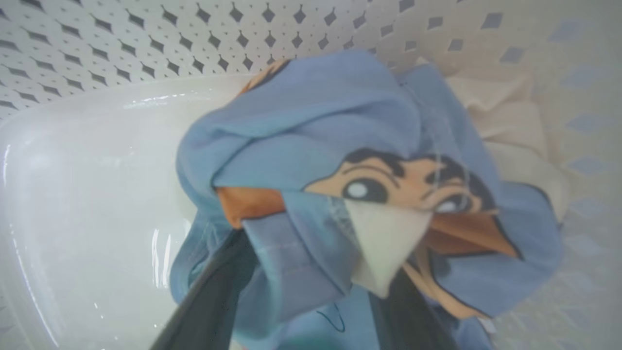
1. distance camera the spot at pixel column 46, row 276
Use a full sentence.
Measured from the camera, the spot at pixel column 46, row 276 is 5.2 in away.
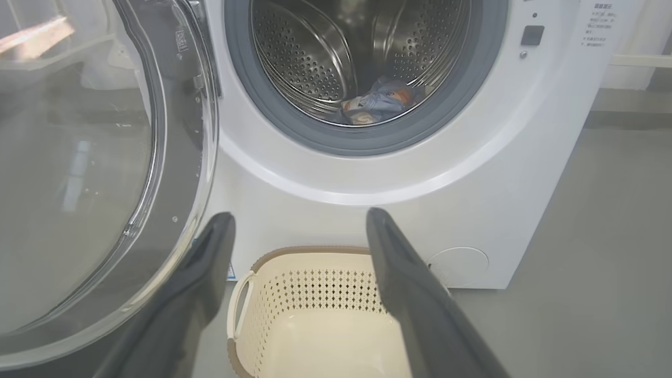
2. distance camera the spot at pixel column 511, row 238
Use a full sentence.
Measured from the camera, the spot at pixel column 511, row 238 is 22.0 in away.
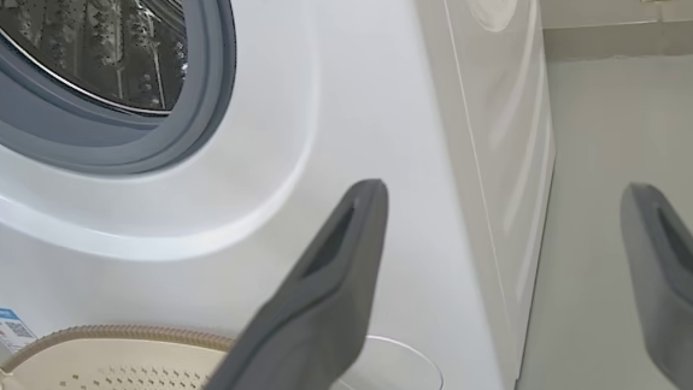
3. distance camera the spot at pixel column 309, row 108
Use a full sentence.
Measured from the camera, the spot at pixel column 309, row 108 is 15.6 in away.
